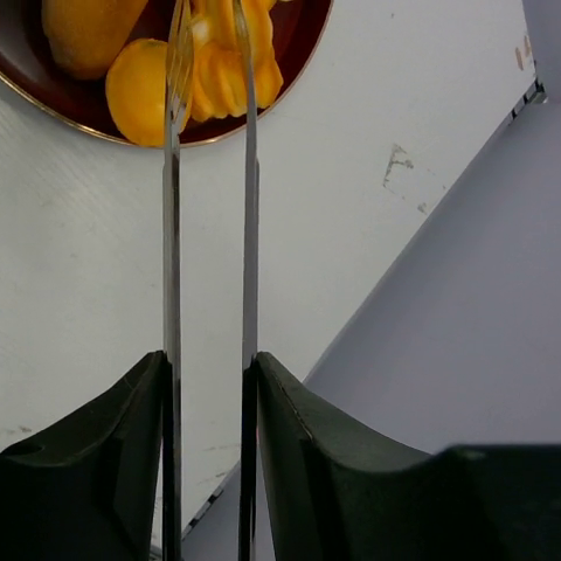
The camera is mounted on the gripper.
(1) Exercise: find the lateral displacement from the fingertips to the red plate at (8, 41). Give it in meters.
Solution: Probably 0.116 meters to the left.
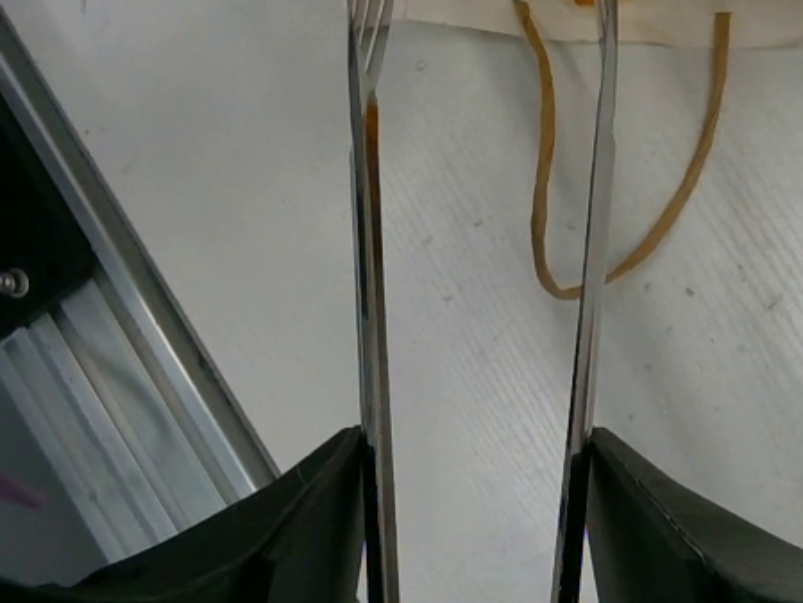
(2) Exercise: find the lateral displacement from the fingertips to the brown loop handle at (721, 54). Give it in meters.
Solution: Probably 0.085 meters to the right.
